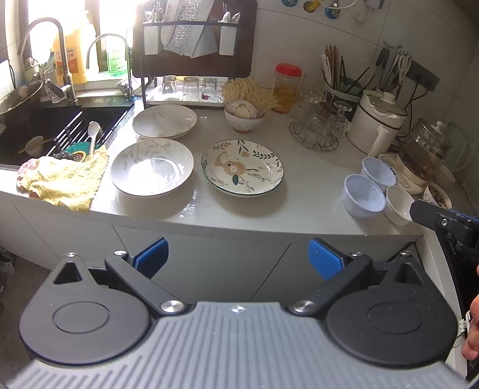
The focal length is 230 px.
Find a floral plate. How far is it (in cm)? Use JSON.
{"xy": [242, 168], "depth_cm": 51.7}
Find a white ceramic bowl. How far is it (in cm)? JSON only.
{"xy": [365, 196], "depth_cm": 51.5}
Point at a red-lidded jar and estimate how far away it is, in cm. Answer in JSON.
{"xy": [286, 85], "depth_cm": 69.9}
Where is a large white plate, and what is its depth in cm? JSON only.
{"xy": [150, 166], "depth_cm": 48.6}
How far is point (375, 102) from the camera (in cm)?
57.9
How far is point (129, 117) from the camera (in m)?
0.626
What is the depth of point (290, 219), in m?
0.445
